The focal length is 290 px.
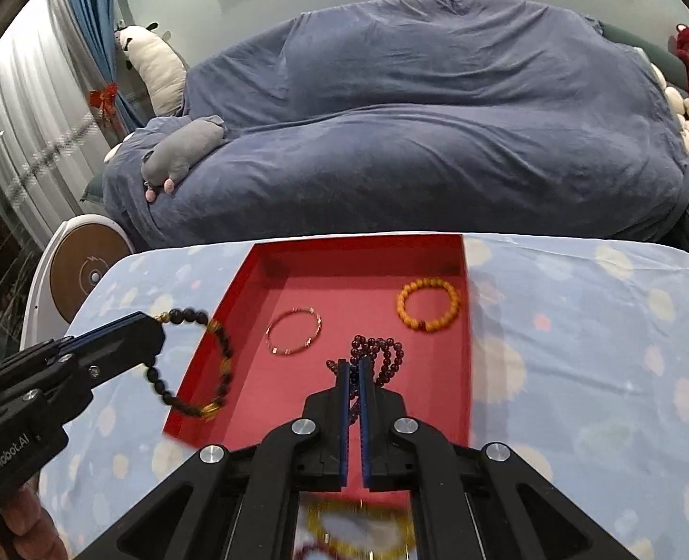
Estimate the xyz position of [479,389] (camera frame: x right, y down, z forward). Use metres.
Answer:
(0.111, 0.089, 0.212)

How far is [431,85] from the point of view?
84.6 centimetres

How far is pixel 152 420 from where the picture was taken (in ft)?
0.858

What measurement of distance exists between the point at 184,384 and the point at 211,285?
7.67 inches

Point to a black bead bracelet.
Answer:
[200,357]

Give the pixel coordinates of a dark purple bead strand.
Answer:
(379, 355)

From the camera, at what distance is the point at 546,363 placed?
0.677ft

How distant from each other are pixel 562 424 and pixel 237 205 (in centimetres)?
94.1

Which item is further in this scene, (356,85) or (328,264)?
(356,85)

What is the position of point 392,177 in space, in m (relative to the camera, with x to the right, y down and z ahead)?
(0.122, -0.265, 0.721)

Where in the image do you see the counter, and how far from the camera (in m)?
(591, 334), 0.207 m

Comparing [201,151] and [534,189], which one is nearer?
[534,189]

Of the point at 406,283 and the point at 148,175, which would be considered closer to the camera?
the point at 406,283

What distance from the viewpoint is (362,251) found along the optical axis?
318 millimetres

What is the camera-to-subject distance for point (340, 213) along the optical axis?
809 millimetres

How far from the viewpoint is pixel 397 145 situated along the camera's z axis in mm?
709

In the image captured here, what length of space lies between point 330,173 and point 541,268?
2.021ft

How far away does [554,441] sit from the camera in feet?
0.524

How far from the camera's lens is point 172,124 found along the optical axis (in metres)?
1.171

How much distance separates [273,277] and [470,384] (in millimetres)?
272
